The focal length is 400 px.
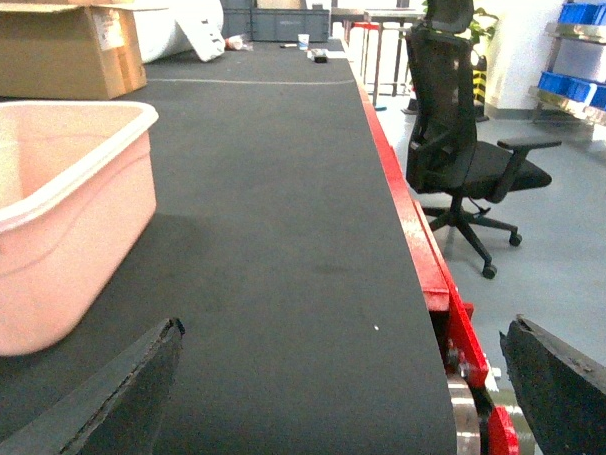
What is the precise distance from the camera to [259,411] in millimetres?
308

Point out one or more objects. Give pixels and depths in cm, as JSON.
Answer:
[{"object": "black office chair", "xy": [457, 141], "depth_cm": 159.1}, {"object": "box", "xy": [47, 212], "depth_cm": 29.9}]

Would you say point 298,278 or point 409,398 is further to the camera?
point 298,278

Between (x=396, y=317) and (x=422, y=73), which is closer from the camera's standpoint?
(x=396, y=317)

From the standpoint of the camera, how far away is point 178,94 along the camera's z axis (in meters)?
1.28

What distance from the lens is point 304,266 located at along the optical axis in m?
0.46

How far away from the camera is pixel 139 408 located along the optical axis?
0.267 ft

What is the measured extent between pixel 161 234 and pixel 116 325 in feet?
0.54

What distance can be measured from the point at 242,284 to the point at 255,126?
628 mm

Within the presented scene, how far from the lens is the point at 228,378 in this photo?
0.33 meters

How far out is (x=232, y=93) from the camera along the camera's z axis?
1301mm

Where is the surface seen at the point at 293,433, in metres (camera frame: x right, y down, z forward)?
(-0.007, 0.155, 0.294)

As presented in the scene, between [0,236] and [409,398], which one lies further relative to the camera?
[409,398]

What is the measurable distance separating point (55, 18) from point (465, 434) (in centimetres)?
132.3

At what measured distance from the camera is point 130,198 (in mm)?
457

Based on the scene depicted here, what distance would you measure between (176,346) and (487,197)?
1.78 m

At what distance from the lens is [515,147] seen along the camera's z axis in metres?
1.52

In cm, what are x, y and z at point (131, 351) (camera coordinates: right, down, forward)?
(-3.7, 2.7, 8.6)
